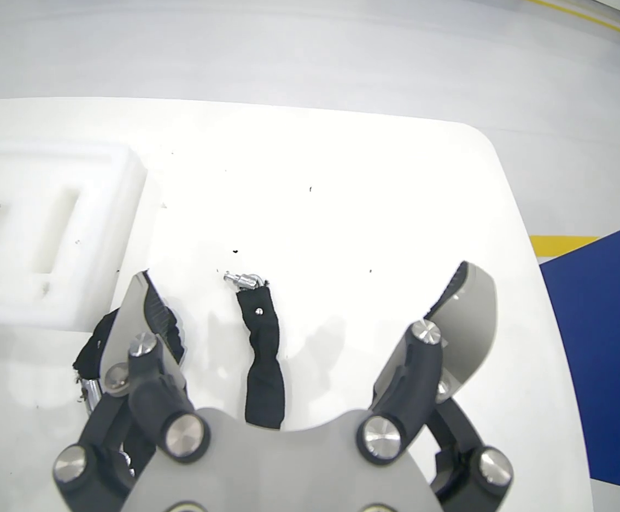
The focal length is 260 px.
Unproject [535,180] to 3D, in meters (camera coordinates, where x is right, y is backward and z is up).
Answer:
(1.110, -1.288, 0.373)

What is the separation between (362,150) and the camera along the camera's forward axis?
37.6 cm

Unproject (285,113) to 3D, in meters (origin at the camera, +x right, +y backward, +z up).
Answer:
(-0.039, -0.382, 0.211)

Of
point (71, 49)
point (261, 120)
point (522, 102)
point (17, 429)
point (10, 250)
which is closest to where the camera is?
point (17, 429)

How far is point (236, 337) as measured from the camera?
0.852 feet

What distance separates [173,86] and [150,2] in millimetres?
823

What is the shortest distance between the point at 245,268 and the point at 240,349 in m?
0.085

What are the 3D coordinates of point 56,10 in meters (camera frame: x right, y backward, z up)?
(-1.571, -1.341, 1.532)

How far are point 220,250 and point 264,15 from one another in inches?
74.34

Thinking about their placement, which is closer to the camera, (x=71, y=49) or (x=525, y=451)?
(x=525, y=451)

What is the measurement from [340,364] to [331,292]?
74mm

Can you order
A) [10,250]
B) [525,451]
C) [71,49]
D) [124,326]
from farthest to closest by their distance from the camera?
[71,49] → [525,451] → [10,250] → [124,326]

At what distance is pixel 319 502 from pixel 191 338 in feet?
0.783

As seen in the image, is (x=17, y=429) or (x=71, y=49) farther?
(x=71, y=49)

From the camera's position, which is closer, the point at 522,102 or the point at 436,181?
the point at 436,181

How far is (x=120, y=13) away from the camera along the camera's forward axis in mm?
1373

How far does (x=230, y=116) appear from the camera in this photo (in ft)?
1.195

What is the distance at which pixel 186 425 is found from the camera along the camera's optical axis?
5.5 centimetres

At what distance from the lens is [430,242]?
33.5cm

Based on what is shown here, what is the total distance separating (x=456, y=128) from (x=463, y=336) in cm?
45.7

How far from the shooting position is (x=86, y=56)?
1.224m

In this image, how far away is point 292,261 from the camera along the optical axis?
298mm

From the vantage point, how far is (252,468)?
5.3 cm
